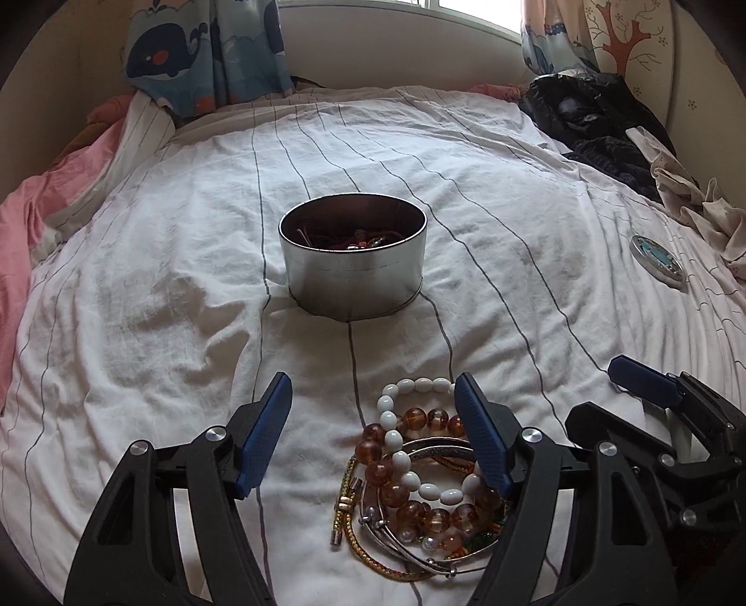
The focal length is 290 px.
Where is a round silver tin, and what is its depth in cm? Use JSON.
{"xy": [353, 275], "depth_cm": 16.0}
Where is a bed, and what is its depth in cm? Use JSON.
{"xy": [490, 195], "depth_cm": 29.2}
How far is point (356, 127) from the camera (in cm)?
55.8
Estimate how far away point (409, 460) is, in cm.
11.1
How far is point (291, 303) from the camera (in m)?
0.177
